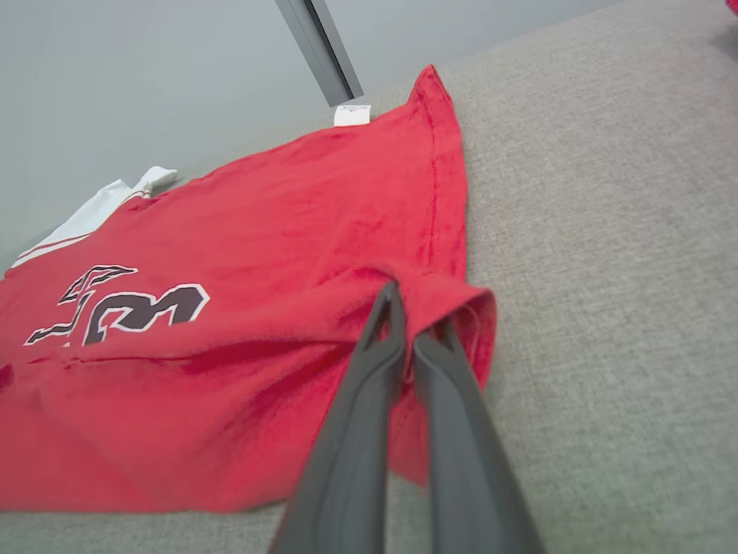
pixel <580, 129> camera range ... 0.170 metres
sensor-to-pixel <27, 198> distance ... 0.831 metres
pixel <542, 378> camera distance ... 0.108 metres
